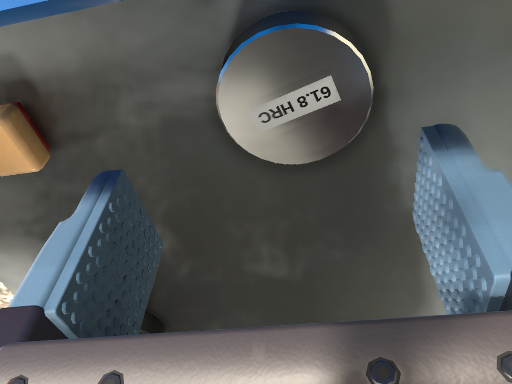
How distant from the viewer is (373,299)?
0.263 meters

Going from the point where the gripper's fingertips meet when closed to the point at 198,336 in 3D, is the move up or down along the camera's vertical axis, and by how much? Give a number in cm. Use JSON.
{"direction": "down", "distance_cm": 2.4}

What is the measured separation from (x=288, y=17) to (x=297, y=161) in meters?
0.058

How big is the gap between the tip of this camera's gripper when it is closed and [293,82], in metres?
0.044

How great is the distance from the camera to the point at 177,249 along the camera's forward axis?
9.36 inches

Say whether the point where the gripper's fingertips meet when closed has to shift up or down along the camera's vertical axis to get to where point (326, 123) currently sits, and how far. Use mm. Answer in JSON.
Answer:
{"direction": "up", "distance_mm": 28}

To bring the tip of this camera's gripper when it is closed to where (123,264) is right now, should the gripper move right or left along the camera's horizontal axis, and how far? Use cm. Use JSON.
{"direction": "left", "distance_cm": 4.6}

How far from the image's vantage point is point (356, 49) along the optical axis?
13.7 cm

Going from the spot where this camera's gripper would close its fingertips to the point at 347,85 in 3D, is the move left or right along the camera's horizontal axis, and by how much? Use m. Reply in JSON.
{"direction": "right", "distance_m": 0.028}

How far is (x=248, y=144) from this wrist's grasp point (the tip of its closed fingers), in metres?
0.041

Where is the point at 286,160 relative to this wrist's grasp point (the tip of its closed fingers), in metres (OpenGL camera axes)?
(0.007, 0.014, -0.039)

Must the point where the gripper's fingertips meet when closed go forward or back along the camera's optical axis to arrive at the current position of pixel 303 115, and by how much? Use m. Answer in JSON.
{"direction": "forward", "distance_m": 0.023}

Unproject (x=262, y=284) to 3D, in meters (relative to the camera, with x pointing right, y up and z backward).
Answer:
(0.004, -0.060, -0.258)

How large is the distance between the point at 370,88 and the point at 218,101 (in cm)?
5.7

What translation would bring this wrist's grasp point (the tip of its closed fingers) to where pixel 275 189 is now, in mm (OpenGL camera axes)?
(4, 2, -70)

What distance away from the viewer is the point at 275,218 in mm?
216

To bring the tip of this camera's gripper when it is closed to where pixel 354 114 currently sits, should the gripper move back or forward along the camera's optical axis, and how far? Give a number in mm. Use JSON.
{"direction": "forward", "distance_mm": 22}

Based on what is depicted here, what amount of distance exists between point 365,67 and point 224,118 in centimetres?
5.6

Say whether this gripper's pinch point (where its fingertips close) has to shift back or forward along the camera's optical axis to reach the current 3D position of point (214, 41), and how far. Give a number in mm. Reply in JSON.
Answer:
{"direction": "forward", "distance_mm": 21}

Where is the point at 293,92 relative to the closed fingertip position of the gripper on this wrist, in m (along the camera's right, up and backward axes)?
(0.008, 0.038, -0.016)
